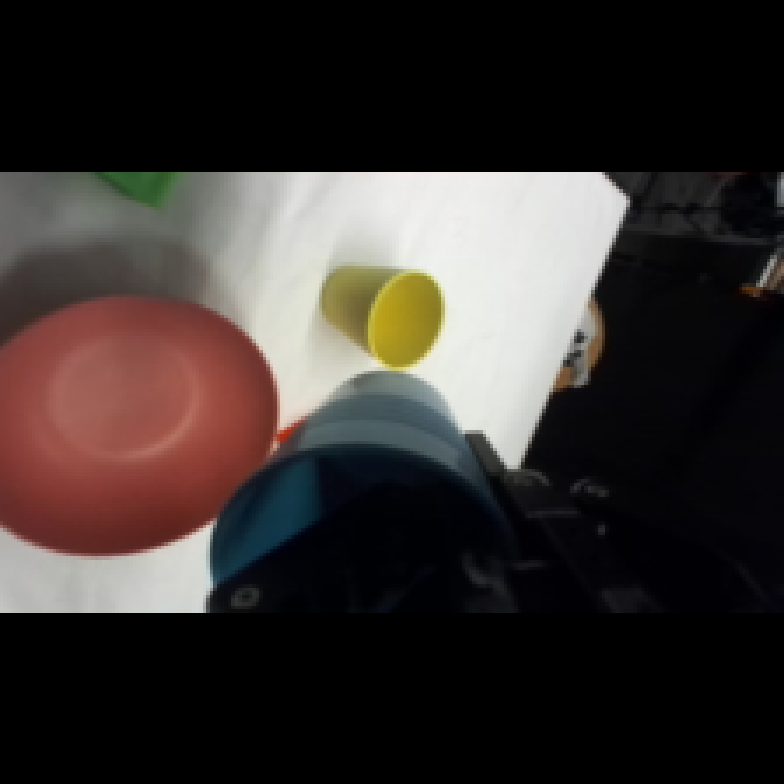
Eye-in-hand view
(1) Could you estimate the x, y, z coordinates of the yellow cup relative to the camera? I'd like them in inches, and the axes are x right, y forward, z up.
Solution: (0.1, 15.3, 2.9)
